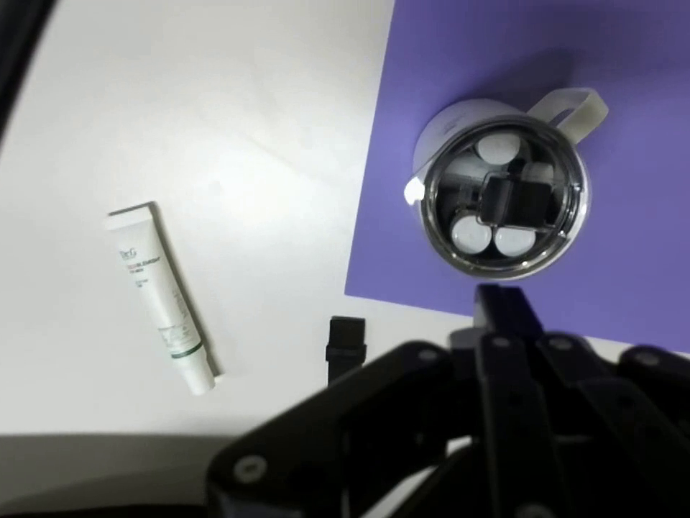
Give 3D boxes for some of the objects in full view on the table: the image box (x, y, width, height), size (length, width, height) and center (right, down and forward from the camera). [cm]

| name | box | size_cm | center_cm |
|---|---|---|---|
| white cosmetic tube | [106, 206, 109, 189] | [13.9, 3.0, 2.1] | [-12.3, 3.1, 39.3] |

